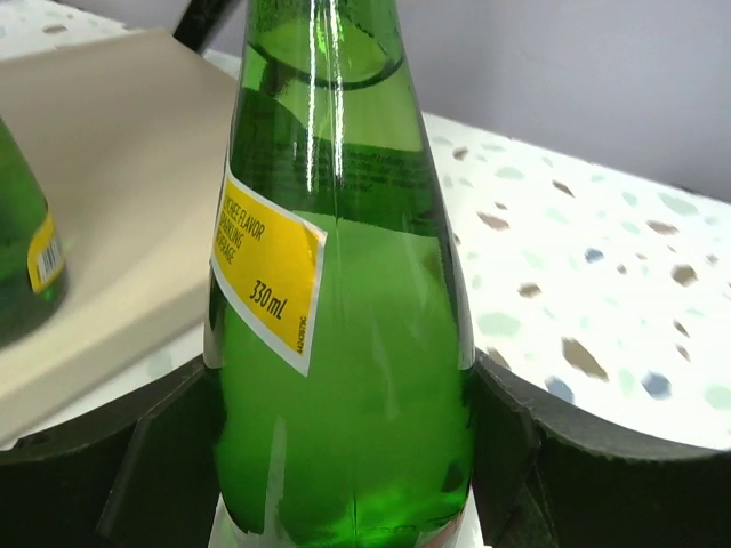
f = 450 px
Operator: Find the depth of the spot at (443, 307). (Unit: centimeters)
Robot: 9 centimeters
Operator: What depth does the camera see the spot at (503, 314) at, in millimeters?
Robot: 233 millimeters
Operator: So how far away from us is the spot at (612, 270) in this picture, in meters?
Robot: 0.27 meters
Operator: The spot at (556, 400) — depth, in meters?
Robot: 0.09 meters
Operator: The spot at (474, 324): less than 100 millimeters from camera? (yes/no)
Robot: no
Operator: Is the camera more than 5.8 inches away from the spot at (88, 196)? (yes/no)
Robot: yes
